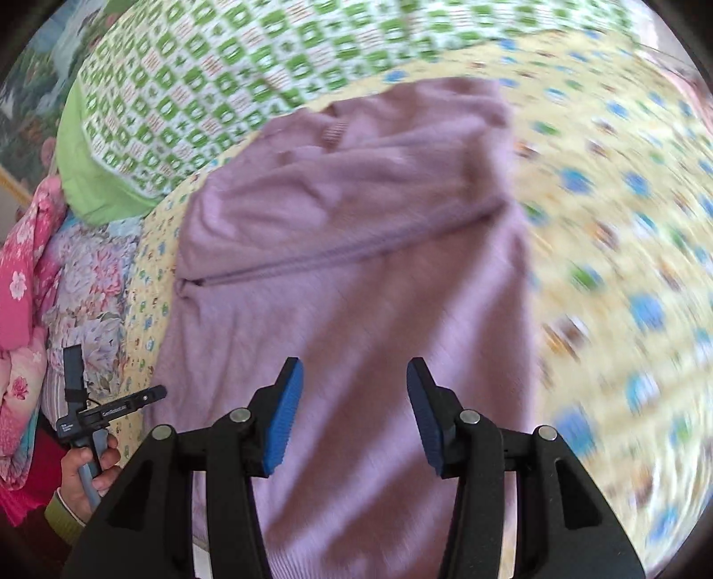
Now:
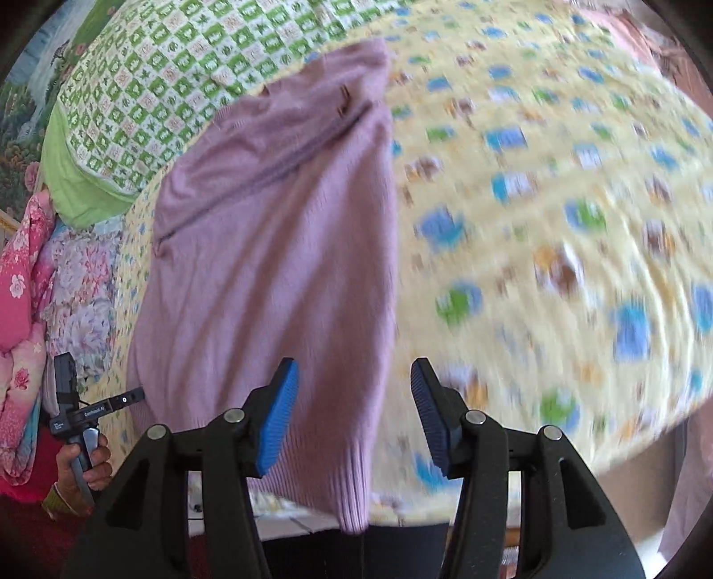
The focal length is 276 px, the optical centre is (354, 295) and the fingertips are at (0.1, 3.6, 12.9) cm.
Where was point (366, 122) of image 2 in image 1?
[501, 228]
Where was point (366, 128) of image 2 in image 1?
[502, 239]
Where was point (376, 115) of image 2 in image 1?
[513, 220]
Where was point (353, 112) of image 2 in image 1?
[482, 204]
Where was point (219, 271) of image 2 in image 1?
[268, 366]
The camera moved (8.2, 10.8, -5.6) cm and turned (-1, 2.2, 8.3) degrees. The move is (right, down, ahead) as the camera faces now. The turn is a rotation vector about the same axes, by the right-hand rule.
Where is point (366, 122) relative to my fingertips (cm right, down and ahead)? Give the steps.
Same point in image 1: (501, 228)
Lens distortion: too large to triangulate
Depth ≈ 24.1 cm
Right of the camera ≈ 1.2 cm
Down from the camera ≈ -17.7 cm
From the fingertips = (right, down, depth) - fingertips = (1.2, -17.7, 24.1) - (0.1, 3.6, 12.9) = (1.1, -21.3, 11.2) cm
Would closing now pinch that exact spot? no
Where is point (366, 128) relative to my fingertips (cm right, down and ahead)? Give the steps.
Same point in image 1: (502, 239)
Lens distortion: too large to triangulate
Depth ≈ 24.1 cm
Right of the camera ≈ 1.2 cm
Down from the camera ≈ -16.9 cm
From the fingertips = (right, down, depth) - fingertips = (1.2, -16.9, 24.1) - (0.1, 3.6, 12.9) = (1.1, -20.5, 11.2) cm
Would closing now pinch that exact spot? no
